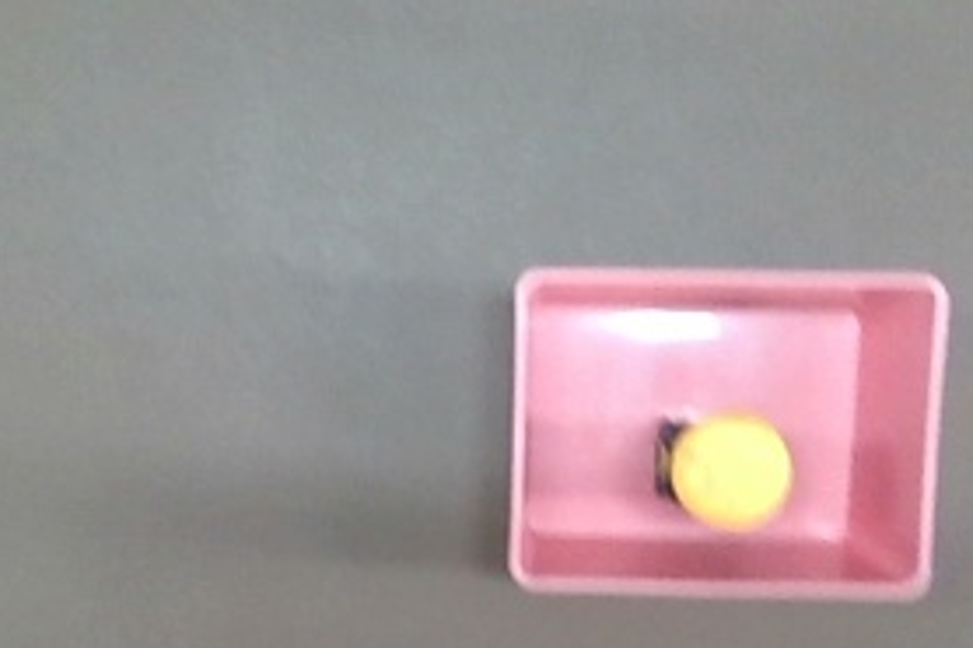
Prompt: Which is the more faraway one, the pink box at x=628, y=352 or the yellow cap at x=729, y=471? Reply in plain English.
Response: The pink box, I'd say.

